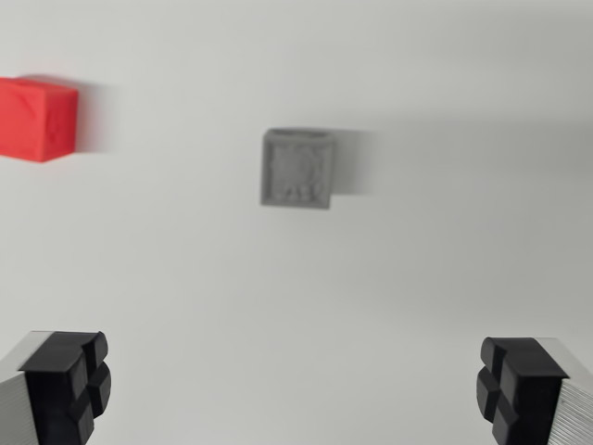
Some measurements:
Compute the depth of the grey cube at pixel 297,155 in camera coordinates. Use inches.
13.8 inches.

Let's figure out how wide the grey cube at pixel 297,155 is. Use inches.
2.0 inches.

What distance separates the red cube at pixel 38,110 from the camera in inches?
13.5 inches.

